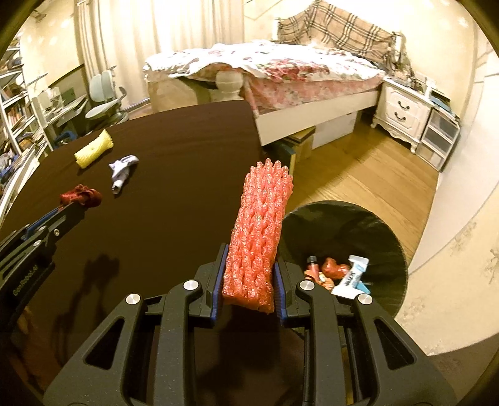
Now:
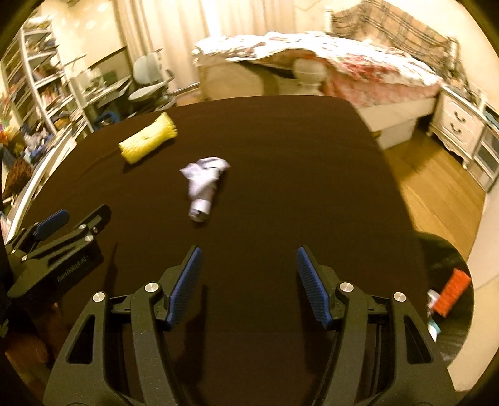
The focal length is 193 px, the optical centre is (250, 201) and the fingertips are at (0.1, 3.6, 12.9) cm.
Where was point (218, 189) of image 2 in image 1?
[129, 175]
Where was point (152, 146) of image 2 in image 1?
[97, 154]
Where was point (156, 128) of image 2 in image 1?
[99, 141]
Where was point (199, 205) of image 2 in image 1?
[115, 183]
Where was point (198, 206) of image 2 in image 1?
[114, 184]
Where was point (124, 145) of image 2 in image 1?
[78, 155]
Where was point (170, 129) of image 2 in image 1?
[109, 141]
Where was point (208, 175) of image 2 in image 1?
[123, 166]
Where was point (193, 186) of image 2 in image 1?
[114, 173]
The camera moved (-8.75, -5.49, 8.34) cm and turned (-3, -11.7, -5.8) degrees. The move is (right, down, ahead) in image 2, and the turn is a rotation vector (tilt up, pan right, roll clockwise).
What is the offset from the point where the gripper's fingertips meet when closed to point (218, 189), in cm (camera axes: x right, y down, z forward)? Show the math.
In image 1: (129, 175)
Lens distortion: too large to triangulate
Depth ≈ 18.5 cm
Right of the camera = (x − centre x) × depth ÷ focal length = (218 − 250) × 18.5 ÷ 193 = -3.1 cm
Down from the camera = (y − centre y) × depth ÷ focal length = (189 − 201) × 18.5 ÷ 193 = -1.2 cm
Offset = (right, down, depth) − fingertips = (-3.1, -1.2, 18.5) − (0.1, 3.6, 12.9) = (-3.2, -4.8, 5.6) cm
If I closed now, would that point be between the fingertips? no
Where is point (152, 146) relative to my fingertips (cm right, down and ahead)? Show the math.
In image 1: (97, 154)
Lens distortion: too large to triangulate
Depth ≈ 24.6 cm
Right of the camera ≈ -14.2 cm
Down from the camera ≈ -8.0 cm
Offset = (right, down, depth) − fingertips = (-14.2, -8.0, 24.6) − (0.1, 3.6, 12.9) = (-14.3, -11.6, 11.7) cm
If I closed now, would that point be between the fingertips? no
